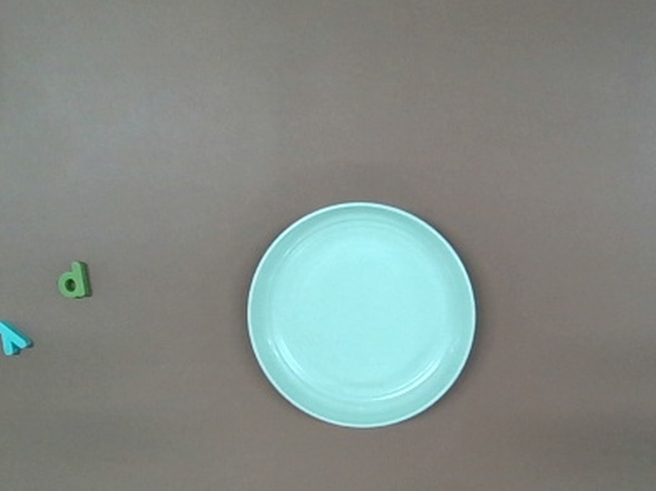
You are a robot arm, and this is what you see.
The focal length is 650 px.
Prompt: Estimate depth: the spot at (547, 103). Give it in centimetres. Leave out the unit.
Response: 54.2

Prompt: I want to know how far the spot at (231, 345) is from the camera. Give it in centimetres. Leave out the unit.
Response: 59.7

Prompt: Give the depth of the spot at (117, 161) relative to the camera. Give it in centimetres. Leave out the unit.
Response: 60.0

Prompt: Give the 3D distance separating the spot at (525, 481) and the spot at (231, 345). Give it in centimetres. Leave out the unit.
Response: 30.0

